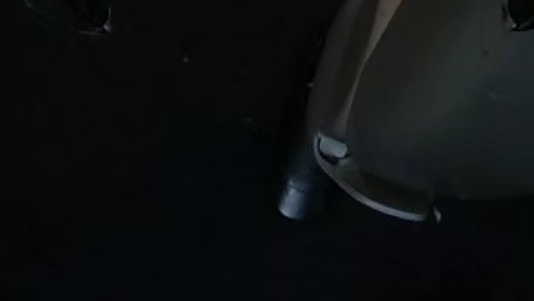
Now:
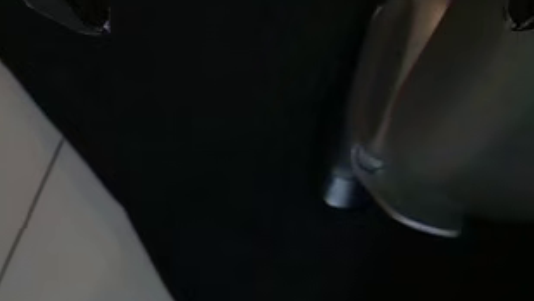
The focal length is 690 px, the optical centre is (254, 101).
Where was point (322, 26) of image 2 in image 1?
[262, 261]
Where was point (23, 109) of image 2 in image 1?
out of view
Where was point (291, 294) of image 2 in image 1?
out of view
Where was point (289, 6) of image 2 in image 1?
[233, 232]
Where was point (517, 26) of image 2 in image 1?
on the gripper
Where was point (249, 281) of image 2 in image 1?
out of view
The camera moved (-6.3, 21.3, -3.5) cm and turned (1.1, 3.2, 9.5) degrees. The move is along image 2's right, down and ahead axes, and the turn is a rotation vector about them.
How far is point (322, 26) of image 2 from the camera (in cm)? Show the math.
Match in image 1: (262, 261)
Lens distortion: small
Corrected for the turn = (262, 261) rotated by (-1.1, -3.2, -9.5) degrees = (251, 275)
Disparity in y = 275 - 26 = 249 px
Pixels from centre = 275 - 101 = 174 px
Depth = (focal length · move down - pixels from centre · move ahead) / disparity = (690 · 21.3 - 174 · (-3.5)) / 249 = (14697 - (-609)) / 249 = 15306 / 249 = 61.5 cm
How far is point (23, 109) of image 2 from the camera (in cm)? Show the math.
Match in image 1: out of view, so can't triangulate
Estimated depth ≈ 62.2 cm
